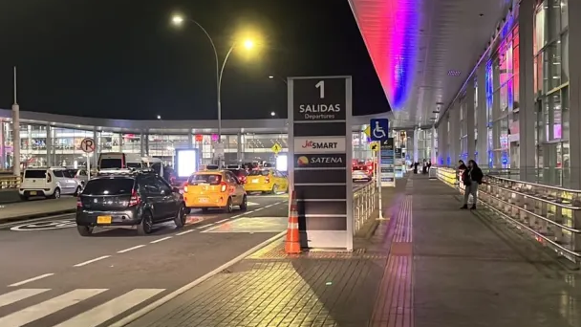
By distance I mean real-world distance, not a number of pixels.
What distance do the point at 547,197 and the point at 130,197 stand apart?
1019 centimetres

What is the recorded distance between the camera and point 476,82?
43.3 meters

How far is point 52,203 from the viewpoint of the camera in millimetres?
31057

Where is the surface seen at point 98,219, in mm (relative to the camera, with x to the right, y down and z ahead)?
(-4965, 1447, 17117)

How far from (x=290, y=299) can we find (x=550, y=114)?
53.4ft

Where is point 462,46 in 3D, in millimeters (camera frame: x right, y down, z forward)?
(8548, -5839, 33050)

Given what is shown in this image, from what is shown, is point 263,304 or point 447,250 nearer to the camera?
point 263,304

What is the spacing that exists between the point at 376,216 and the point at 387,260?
9.67 m

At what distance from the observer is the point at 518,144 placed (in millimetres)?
26417

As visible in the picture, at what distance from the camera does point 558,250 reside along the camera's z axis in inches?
470

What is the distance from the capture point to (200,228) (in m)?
19.3

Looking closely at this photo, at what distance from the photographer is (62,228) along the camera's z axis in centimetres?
2008

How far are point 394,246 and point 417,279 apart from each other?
3800 millimetres

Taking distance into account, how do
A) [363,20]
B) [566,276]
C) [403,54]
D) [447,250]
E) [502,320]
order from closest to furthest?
1. [502,320]
2. [566,276]
3. [447,250]
4. [363,20]
5. [403,54]

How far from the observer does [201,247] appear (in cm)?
1506

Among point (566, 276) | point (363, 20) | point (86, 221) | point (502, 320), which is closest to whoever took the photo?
point (502, 320)

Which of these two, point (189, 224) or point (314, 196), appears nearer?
point (314, 196)

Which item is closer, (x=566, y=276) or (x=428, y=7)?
(x=566, y=276)

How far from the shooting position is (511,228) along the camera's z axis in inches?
667

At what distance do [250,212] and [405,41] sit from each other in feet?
39.0

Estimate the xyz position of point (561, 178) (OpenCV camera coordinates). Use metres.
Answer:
(7.77, 0.42, 19.08)

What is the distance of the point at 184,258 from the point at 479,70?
31.7 metres

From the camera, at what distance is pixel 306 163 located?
1352cm
